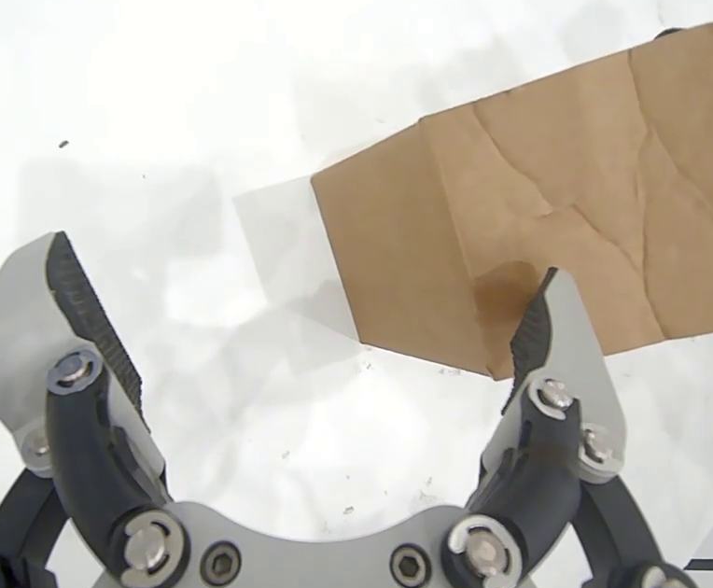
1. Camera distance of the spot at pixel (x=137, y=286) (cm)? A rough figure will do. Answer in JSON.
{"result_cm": 16}
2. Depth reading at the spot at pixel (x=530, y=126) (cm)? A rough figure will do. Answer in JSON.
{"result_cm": 12}
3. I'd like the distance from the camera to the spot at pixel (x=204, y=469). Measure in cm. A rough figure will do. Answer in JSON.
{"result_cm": 18}
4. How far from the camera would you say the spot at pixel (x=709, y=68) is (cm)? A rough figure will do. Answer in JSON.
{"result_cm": 11}
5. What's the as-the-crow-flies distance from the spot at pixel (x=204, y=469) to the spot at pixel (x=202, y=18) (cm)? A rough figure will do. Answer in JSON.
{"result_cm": 18}
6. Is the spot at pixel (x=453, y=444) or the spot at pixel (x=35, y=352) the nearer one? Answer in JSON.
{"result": "spot at pixel (x=35, y=352)"}
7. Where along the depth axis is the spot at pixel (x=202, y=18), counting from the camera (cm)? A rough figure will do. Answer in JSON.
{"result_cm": 17}
